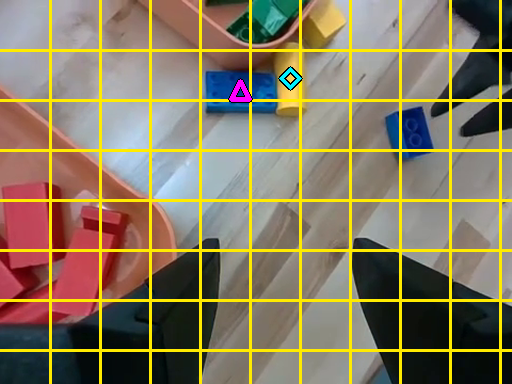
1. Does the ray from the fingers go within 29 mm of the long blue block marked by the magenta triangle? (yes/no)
no
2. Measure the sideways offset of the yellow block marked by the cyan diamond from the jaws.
Looks like 21 mm right.
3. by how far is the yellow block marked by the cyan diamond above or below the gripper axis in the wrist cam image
48 mm up in the wrist view.
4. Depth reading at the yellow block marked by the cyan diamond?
The yellow block marked by the cyan diamond sits about 312 mm away.
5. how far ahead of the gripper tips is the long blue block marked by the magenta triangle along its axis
Roughly 224 mm ahead of the tips.
